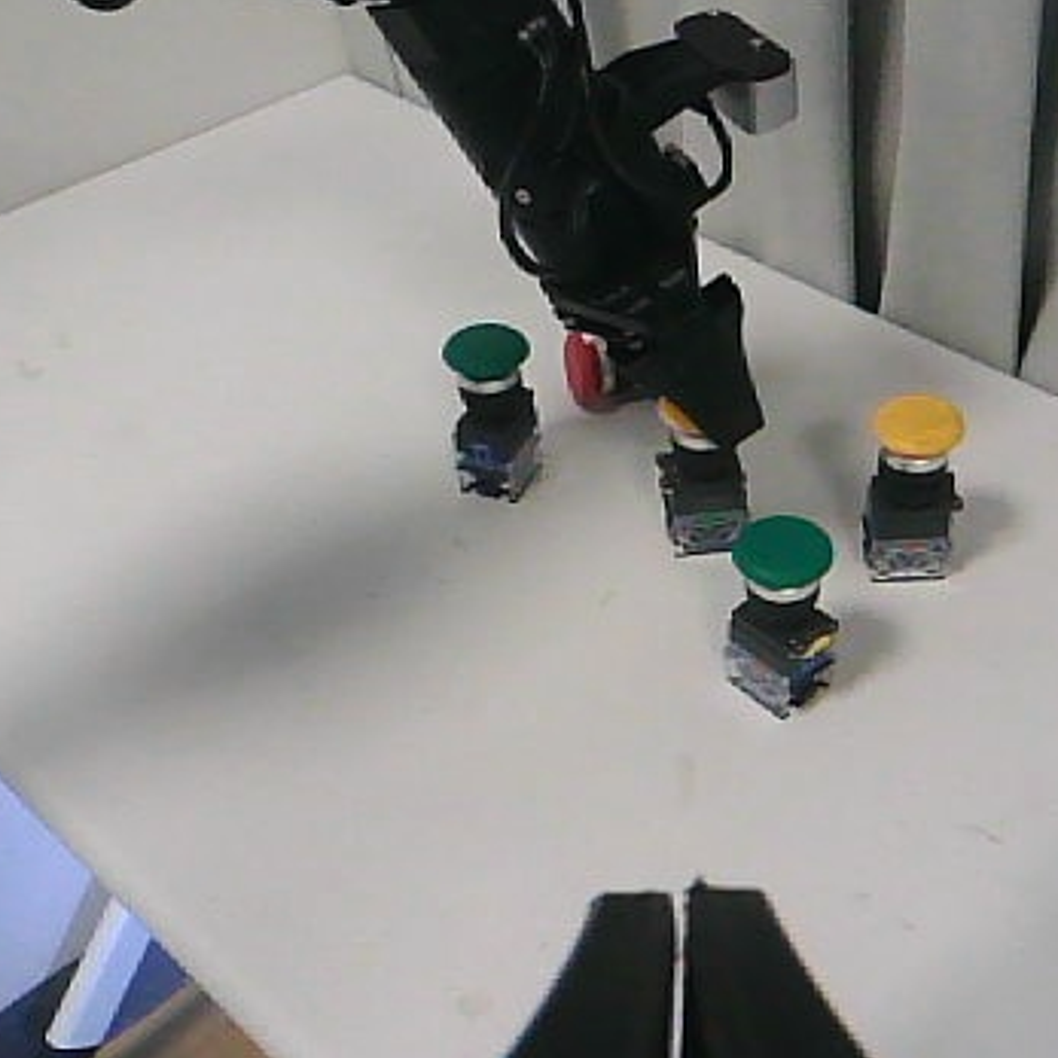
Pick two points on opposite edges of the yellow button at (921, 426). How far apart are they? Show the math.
Physical span ≈ 3.6 cm
Edges: (873, 426), (961, 426)
Apparent span = 961 − 873 = 88 px
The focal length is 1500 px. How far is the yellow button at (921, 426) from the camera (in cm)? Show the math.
Distance = focal length × physical span / apparent span = 1500 × 3.6 / 88 = 61.4 cm
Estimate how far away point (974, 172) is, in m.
0.708
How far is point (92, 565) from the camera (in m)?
0.683
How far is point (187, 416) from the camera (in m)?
0.763
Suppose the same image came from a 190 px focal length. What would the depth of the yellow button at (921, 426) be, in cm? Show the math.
Distance = focal length × physical span / apparent span = 190 × 3.6 / 88 = 7.8 cm
